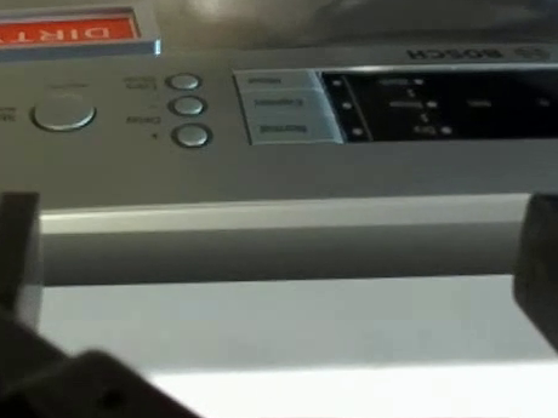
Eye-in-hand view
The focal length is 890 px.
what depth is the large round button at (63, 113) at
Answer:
28.4 cm.
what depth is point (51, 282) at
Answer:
25.9 cm.
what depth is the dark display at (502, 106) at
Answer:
31.3 cm.
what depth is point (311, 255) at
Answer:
26.9 cm.
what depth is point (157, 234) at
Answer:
25.7 cm.
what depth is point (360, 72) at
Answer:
32.3 cm.
